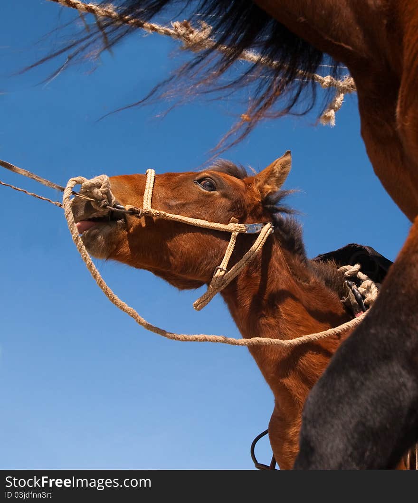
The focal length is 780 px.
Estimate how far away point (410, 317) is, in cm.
121.0
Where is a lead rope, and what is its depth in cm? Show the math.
Pixel: (208, 295)
Edges: (67, 222), (336, 335)
Size in pixels = √((336 − 67)² + (335 − 222)²) = 292 px
True size ≈ 76.9 cm
Depth = focal length × true size / size in pixels = 780 × 76.9 / 292 = 205.4 cm
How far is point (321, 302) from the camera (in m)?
2.23
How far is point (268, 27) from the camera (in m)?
1.47
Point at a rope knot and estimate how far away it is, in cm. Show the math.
Pixel: (362, 288)
Edges: (351, 265), (368, 307)
Size in pixels = √((368 − 351)² + (307 − 265)²) = 45 px
True size ≈ 12.8 cm
Depth = focal length × true size / size in pixels = 780 × 12.8 / 45 = 221.9 cm
